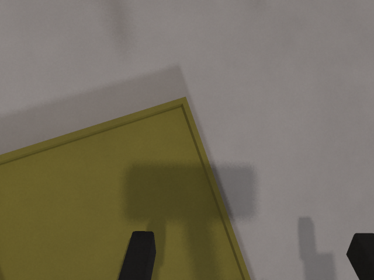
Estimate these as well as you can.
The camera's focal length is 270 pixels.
Input: Is the separation between the surface at (12, 107) and the camera under 0.36 meters?
Output: yes
Input: How far away from the viewer does the surface at (255, 136) sit in m?
Output: 0.199
Input: Estimate the camera's range to the surface at (17, 48). Give it in m.
Output: 0.179
Input: Determine whether the surface at (238, 275) is located at a distance greater than 0.4 meters from the camera.
Output: no
Input: Next: depth of the surface at (372, 182) minus depth of the tray at pixel (100, 203). Give it in m.
Output: 0.033
Input: Report the point-to-point distance between the surface at (17, 48) and the tray at pixel (100, 203). Give it in m.
Output: 0.110
Input: Need depth of the surface at (37, 141) from the camera. Give it in m.
Output: 0.178
Input: Estimate how far from the lens the surface at (91, 10) is. Give it in m.
Output: 0.187
